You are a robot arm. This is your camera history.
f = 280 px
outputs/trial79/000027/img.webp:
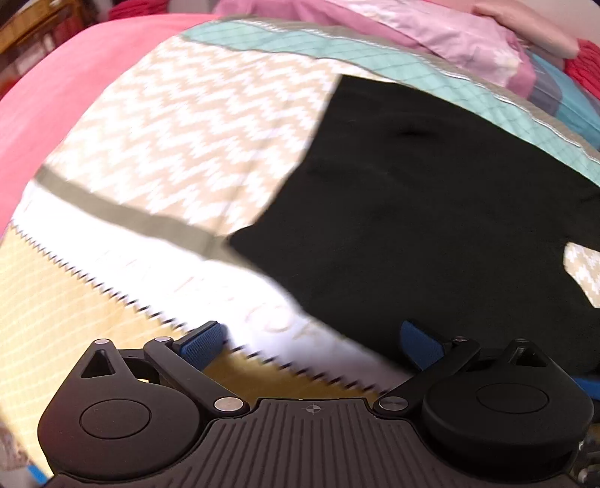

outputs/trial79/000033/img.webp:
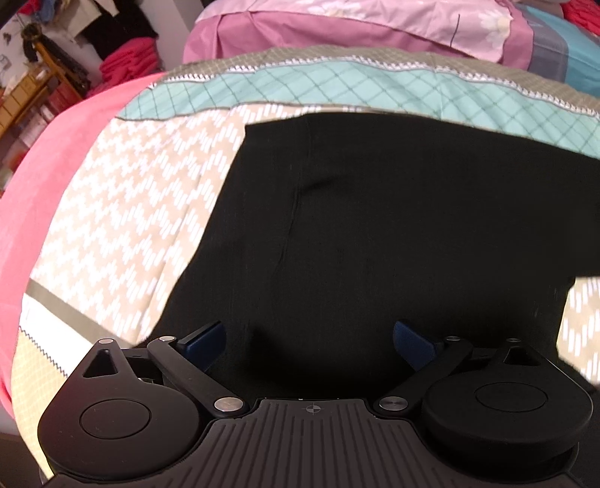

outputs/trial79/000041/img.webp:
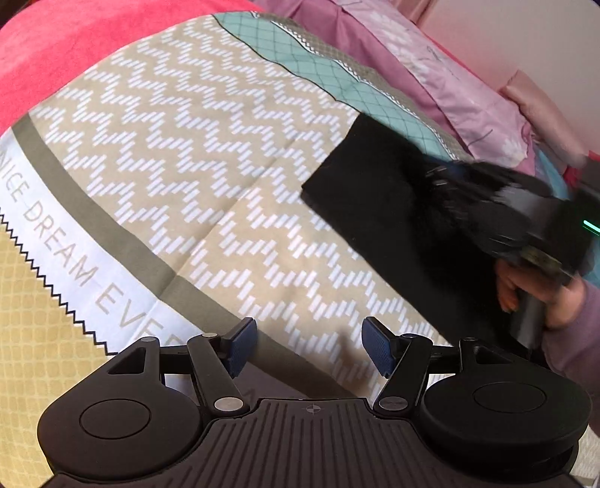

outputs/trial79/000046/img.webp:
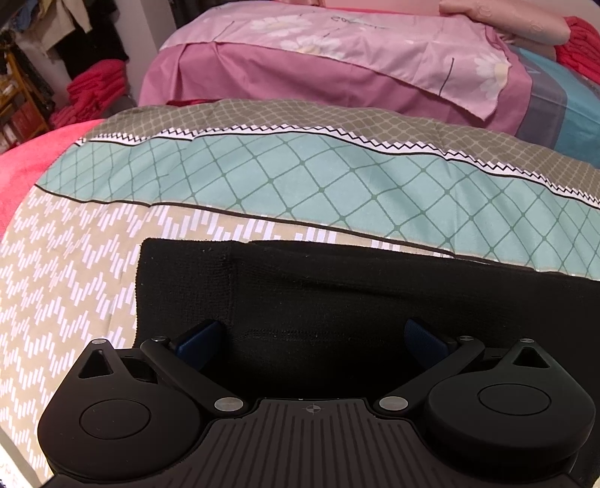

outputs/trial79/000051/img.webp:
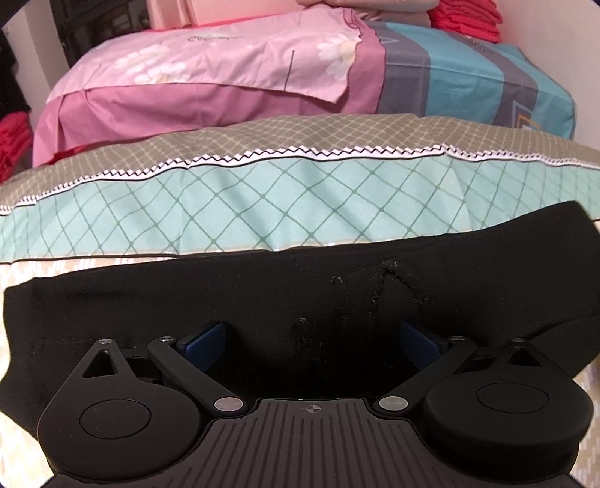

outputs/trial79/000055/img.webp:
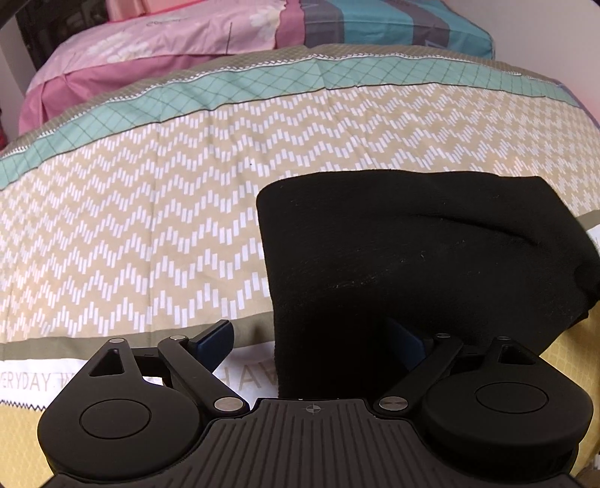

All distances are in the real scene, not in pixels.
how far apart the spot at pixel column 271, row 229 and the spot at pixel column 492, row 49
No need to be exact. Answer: My estimate is 125 centimetres.
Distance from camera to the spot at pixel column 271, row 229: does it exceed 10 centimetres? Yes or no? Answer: Yes
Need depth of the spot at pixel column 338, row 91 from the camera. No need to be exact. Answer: Somewhere near 32 centimetres.
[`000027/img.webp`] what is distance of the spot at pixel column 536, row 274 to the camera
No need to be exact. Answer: That's 18 centimetres.
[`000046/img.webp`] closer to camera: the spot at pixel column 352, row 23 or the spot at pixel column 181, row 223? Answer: The nearer one is the spot at pixel column 181, row 223.
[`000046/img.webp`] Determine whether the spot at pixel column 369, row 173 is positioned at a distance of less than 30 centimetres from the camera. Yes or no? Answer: Yes
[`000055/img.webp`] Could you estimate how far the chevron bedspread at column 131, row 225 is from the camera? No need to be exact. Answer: 24 centimetres or so.
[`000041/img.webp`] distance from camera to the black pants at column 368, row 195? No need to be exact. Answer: 28 centimetres or so.
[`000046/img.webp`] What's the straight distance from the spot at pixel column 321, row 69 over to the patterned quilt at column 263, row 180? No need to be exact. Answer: The distance is about 52 centimetres.
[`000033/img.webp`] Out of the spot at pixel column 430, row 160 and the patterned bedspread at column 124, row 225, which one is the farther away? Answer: The farther one is the patterned bedspread at column 124, row 225.
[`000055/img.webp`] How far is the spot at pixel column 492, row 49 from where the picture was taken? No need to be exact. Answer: Roughly 72 centimetres.
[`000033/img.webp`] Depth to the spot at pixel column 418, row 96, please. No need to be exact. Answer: Close to 24 centimetres.
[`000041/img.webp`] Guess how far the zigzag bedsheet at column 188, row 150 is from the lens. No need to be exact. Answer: Approximately 23 centimetres.
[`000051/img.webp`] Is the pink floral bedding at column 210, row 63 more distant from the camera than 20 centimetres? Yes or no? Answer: Yes
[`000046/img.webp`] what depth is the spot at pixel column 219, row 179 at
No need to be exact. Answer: It's 20 centimetres away.
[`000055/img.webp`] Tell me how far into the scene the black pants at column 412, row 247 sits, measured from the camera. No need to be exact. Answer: The depth is 16 centimetres.
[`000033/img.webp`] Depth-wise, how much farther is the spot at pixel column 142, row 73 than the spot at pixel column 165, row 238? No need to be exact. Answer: 106 centimetres farther.
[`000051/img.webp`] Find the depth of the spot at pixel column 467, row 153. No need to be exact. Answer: Roughly 25 centimetres from the viewpoint.
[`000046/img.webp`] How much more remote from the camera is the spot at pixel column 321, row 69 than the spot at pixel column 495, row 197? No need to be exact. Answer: Just about 37 centimetres.
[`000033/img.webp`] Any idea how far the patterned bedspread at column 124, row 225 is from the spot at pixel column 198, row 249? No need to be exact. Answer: 12 centimetres or so.
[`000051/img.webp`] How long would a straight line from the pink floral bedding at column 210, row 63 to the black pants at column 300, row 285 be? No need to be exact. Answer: About 66 centimetres, straight-line.
